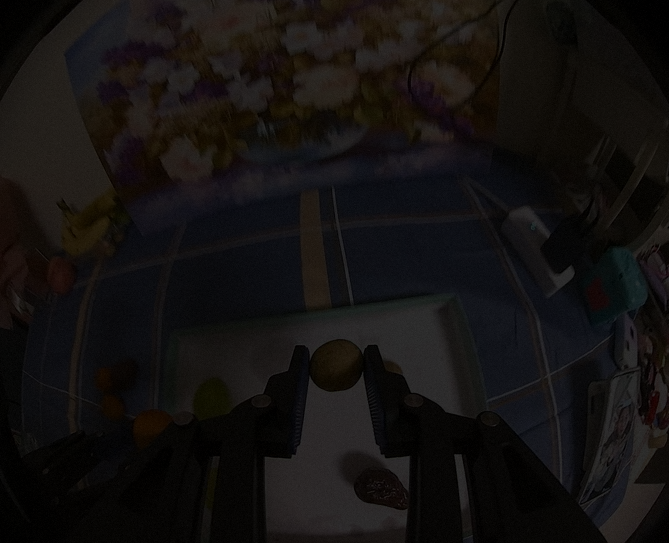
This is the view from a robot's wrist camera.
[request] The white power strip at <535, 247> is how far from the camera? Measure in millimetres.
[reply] 237 millimetres.
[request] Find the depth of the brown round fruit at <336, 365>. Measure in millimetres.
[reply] 109 millimetres.
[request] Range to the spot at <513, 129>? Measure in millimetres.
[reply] 331 millimetres.
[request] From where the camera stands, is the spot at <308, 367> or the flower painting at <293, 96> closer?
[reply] The spot at <308, 367>.
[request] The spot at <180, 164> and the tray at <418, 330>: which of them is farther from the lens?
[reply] The spot at <180, 164>.
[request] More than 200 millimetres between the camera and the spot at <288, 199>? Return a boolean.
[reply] True
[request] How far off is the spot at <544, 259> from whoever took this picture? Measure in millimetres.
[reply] 229 millimetres.
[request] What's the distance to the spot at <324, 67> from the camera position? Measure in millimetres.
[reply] 213 millimetres.
